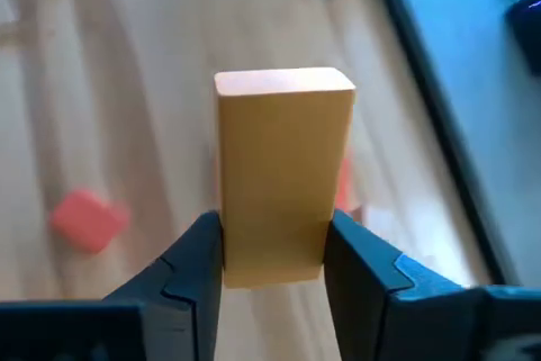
Consider two statements: the plain tan wooden bar is to the right of the red block seen at column 88, row 220, and the plain tan wooden bar is to the left of the red block seen at column 88, row 220. Which statement fails, the first claim or the second claim?
the second claim

Which way does the red block seen at column 88, row 220 slide in the picture if it's pulled toward the plain tan wooden bar, left or right?
right

